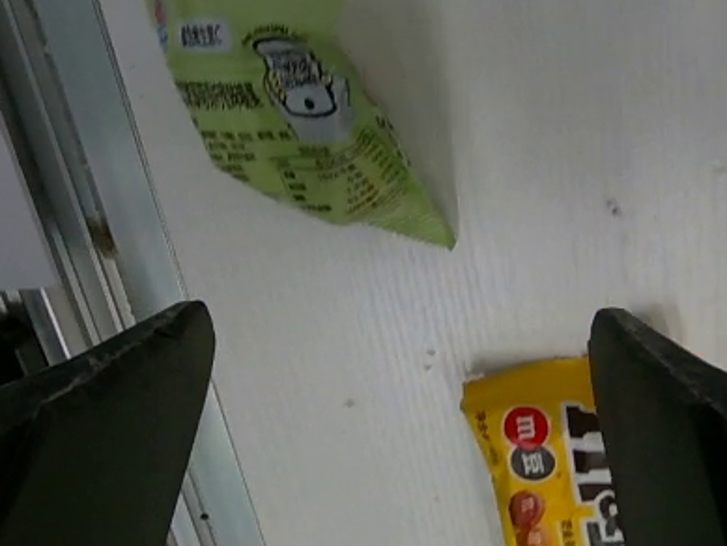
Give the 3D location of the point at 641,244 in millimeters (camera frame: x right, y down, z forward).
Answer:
(76, -8, 194)

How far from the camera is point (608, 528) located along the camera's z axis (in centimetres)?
20.8

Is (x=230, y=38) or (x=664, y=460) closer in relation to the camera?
(x=664, y=460)

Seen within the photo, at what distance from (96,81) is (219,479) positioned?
0.14 meters

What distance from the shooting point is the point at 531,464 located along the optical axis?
0.21 m

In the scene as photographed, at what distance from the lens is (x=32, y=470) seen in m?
0.09

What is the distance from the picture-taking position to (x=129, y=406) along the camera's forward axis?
0.378 feet

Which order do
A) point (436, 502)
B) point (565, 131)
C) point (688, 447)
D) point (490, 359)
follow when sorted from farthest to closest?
point (436, 502), point (490, 359), point (565, 131), point (688, 447)

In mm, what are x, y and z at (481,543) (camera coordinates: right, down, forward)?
(40, 91, 249)

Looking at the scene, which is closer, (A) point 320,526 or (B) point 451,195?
(B) point 451,195

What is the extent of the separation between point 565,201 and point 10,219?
0.571 ft

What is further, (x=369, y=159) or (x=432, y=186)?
(x=432, y=186)

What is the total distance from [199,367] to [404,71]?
0.309 ft

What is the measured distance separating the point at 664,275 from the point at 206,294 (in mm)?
138

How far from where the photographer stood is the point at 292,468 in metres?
0.26

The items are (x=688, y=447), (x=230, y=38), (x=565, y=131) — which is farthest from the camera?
(x=565, y=131)

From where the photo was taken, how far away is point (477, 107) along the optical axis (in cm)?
19.1

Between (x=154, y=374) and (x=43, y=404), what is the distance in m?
0.03

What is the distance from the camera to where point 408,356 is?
0.745 feet

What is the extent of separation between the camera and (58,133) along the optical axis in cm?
23.0

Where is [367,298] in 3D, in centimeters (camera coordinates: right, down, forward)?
(0.2, 0.7, 22.2)

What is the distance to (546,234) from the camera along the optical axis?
200 millimetres

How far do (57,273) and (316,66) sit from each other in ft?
0.44
